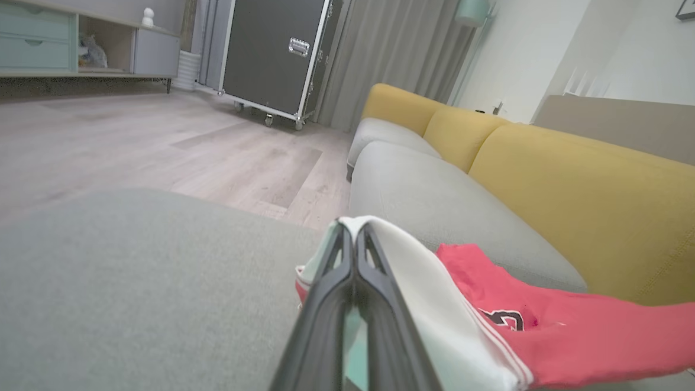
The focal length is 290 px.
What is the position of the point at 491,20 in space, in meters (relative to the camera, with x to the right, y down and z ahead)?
(1.440, -1.752, 2.898)

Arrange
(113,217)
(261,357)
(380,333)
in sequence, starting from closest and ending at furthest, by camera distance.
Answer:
(380,333) < (261,357) < (113,217)

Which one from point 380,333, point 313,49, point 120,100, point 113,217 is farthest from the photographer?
point 313,49

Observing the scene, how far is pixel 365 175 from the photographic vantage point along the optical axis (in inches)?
43.01

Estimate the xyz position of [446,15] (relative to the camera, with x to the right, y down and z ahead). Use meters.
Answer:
(1.084, -1.977, 3.199)

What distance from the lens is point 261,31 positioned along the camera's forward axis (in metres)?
2.294

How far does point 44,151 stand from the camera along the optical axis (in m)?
1.076

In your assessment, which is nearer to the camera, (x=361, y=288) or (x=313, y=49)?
(x=361, y=288)

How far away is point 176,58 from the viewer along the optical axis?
2.446 metres

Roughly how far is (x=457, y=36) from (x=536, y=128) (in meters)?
2.503

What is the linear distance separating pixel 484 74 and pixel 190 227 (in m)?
2.960

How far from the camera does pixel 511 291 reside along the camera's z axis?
35.7 cm

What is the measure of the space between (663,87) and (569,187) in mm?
937

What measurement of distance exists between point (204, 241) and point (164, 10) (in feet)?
10.660

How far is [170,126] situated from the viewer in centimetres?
176.2

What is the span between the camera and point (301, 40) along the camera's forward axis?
7.577 feet

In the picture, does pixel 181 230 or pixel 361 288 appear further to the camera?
pixel 181 230

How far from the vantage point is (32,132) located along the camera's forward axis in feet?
3.840

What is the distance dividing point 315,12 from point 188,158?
1.557 meters

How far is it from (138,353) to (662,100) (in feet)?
6.378

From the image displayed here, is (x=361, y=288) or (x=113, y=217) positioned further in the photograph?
(x=113, y=217)

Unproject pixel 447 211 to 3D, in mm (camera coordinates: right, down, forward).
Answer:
(256, 41, 737)

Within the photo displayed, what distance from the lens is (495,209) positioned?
0.901 metres
